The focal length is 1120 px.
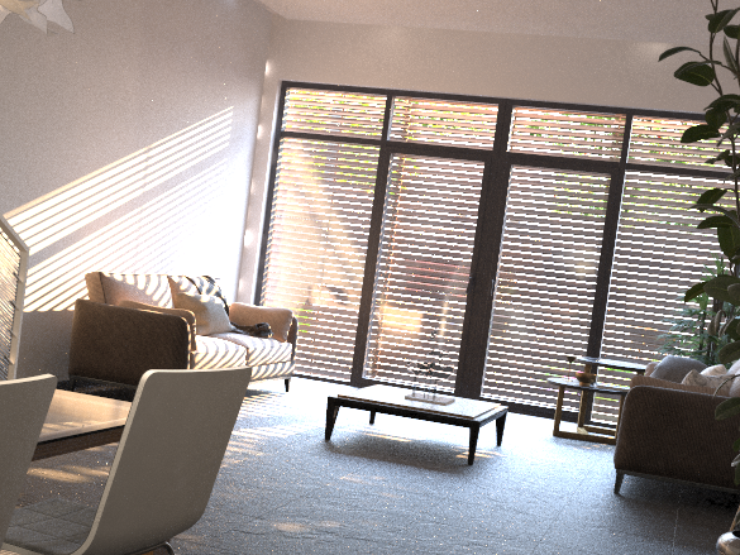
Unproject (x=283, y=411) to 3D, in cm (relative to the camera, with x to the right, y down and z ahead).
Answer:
(-66, 103, 858)

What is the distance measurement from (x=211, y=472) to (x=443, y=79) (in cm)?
829

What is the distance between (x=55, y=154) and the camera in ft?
25.7

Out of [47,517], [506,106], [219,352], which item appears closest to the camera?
[47,517]

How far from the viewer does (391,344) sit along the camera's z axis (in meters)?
10.9

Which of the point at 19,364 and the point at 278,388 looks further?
the point at 278,388

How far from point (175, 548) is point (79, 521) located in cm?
158

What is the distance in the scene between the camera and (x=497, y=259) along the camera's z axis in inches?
416

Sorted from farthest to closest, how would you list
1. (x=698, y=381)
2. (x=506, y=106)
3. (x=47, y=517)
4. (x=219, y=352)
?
1. (x=506, y=106)
2. (x=219, y=352)
3. (x=698, y=381)
4. (x=47, y=517)

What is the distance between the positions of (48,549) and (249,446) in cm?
433

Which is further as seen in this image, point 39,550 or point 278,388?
point 278,388

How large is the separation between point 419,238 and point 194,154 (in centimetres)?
235

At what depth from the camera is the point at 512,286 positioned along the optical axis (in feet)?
34.8

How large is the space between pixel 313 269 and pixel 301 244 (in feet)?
0.92

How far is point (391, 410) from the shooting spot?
24.2 feet

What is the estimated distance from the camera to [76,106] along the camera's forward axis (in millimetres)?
8025

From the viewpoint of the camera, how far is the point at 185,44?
374 inches

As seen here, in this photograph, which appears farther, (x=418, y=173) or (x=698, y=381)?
(x=418, y=173)

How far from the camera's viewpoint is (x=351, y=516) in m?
5.32

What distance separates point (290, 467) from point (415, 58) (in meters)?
5.48

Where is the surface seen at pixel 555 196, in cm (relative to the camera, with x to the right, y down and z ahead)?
(173, -75, 1050)

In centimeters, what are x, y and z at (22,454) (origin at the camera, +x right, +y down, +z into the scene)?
(-67, 34, 213)

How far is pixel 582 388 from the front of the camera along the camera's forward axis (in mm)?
9037
